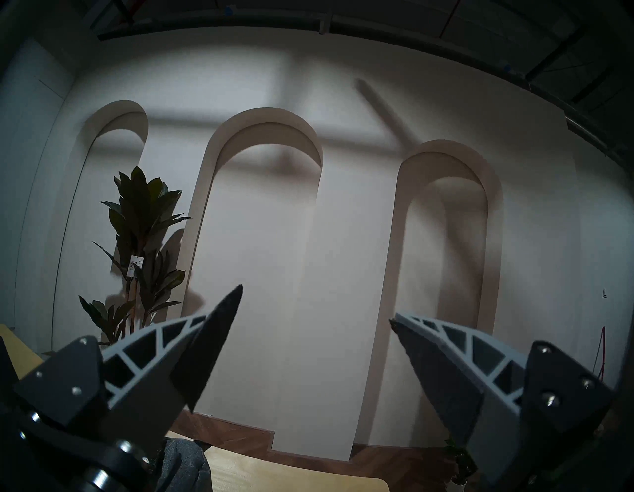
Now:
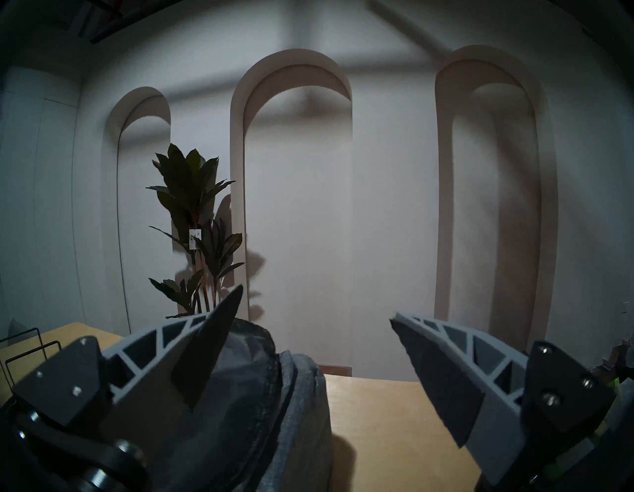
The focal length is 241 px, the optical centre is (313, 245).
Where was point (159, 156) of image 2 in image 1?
[121, 175]
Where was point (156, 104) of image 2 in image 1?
[137, 121]
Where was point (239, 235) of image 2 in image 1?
[182, 273]
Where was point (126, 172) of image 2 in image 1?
[88, 179]
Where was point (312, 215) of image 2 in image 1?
[263, 266]
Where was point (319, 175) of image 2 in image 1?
[278, 230]
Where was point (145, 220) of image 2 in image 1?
[91, 234]
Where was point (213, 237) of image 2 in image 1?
[154, 268]
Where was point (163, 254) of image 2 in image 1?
[100, 274]
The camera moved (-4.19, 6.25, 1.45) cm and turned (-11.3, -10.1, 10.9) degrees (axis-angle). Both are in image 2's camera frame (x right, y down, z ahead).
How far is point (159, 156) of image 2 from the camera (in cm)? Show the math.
In image 1: (121, 175)
Lens distortion: too large to triangulate
Depth by eye ≈ 123.9 cm
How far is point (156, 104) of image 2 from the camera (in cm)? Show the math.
In image 1: (137, 121)
Lens distortion: too large to triangulate
Depth by eye ≈ 180.8 cm
